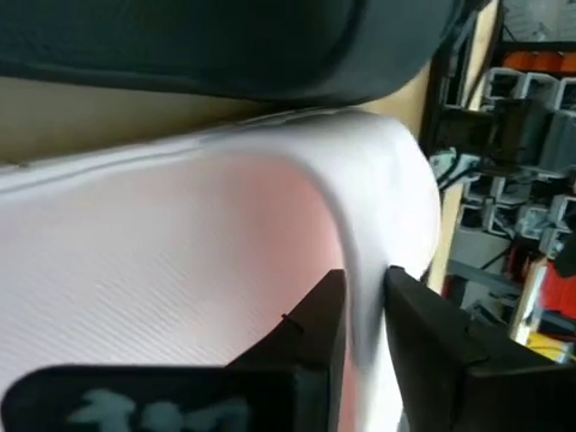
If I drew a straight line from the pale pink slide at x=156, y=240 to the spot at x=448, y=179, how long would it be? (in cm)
51 centimeters
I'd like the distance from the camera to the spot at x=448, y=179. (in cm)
55 centimeters
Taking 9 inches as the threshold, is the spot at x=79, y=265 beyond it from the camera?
no
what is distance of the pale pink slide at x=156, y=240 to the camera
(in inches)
5 inches
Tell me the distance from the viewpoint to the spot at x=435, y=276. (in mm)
651 millimeters
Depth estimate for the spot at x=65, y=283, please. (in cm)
11 centimeters
